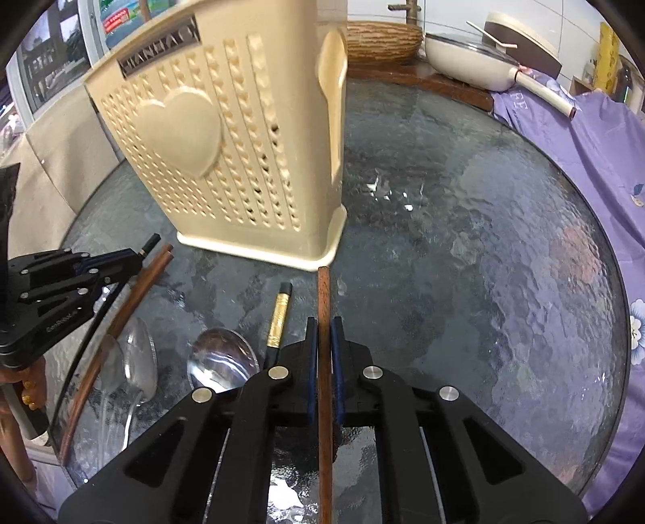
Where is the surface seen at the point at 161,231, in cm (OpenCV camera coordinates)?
(-15.5, -2.7, 20.2)

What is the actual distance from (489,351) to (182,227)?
0.770 ft

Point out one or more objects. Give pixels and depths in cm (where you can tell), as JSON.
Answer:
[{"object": "beige heart-patterned utensil holder", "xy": [226, 141], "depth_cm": 9.2}, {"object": "gold band", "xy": [279, 318]}, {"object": "purple flowered cloth", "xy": [584, 169]}, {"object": "clear plastic spoon", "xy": [139, 362]}, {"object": "metal spoon", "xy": [221, 362], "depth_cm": 10.8}, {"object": "white lidded pan", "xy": [476, 60]}]

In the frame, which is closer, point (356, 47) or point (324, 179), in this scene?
point (324, 179)

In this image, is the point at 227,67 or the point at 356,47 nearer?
the point at 227,67

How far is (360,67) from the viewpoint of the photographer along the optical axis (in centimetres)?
51.0

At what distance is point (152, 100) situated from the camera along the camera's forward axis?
0.075m

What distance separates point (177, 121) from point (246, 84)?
4.2 centimetres

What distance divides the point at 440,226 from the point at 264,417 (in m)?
0.179

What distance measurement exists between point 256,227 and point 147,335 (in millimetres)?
98

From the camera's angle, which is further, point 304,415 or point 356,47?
point 356,47

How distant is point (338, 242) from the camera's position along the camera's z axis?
170 mm

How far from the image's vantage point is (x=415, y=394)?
68 mm

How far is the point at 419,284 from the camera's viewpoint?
0.501 feet

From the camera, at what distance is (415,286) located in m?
0.152

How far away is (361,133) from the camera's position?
275mm

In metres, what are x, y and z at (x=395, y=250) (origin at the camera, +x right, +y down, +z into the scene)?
(0.052, -0.007, 0.170)

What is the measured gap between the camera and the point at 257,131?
0.282ft
